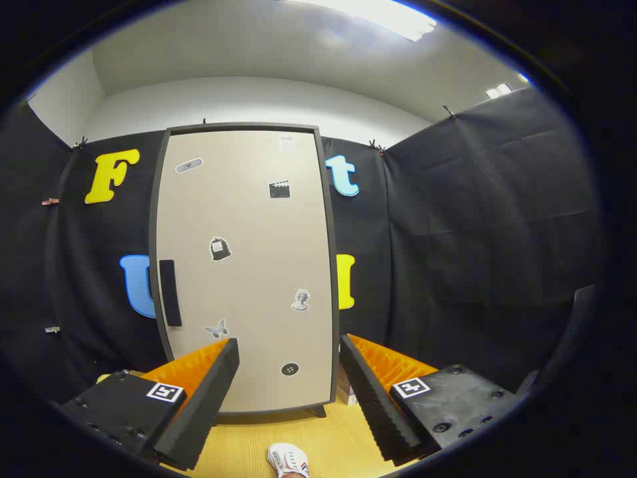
Operator: i need the depth for the black vertical handle at <170, 291>
a. 17.3cm
b. 9.2cm
c. 32.4cm
d. 60.8cm
Robot: c. 32.4cm
Operator: Ranking the tall beige shoe cabinet at <246, 265> and the spot at <356, 247> by distance from the camera, which comes out farther?
a. the tall beige shoe cabinet at <246, 265>
b. the spot at <356, 247>
Robot: b. the spot at <356, 247>
Operator: Is the spot at <380, 281> more remote from the camera than the spot at <440, 221>?
a. No
b. Yes
Robot: b. Yes
Operator: What's farther from the viewpoint: the spot at <350, 238> or the spot at <429, 354>?
a. the spot at <429, 354>
b. the spot at <350, 238>
Robot: b. the spot at <350, 238>
Operator: How far into the scene is the spot at <171, 178>, counting from the camera?
a. 35.6cm
b. 13.1cm
c. 58.6cm
d. 21.6cm
Robot: a. 35.6cm
Operator: In three-dimensional space, how far apart are the black vertical handle at <170, 291> and the tall beige shoe cabinet at <246, 265>?
a. 8.2cm
b. 11.5cm
c. 5.8cm
d. 16.2cm
Robot: d. 16.2cm
Operator: Give an estimate of the distance between the spot at <171, 178> and the spot at <380, 281>.
a. 227.2cm
b. 466.7cm
c. 53.8cm
d. 110.6cm
Robot: d. 110.6cm
Operator: Range to the spot at <214, 162>?
a. 39.3cm
b. 64.1cm
Robot: a. 39.3cm
